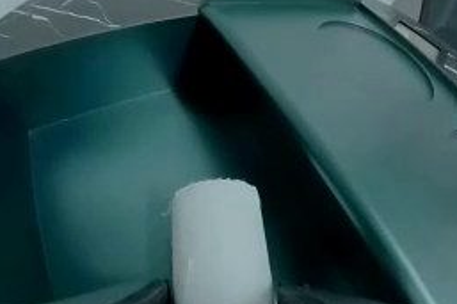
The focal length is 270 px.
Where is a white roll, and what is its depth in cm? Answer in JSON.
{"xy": [221, 271], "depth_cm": 8.8}
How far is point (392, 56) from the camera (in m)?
0.157
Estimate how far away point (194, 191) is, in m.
0.102
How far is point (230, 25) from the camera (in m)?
0.135
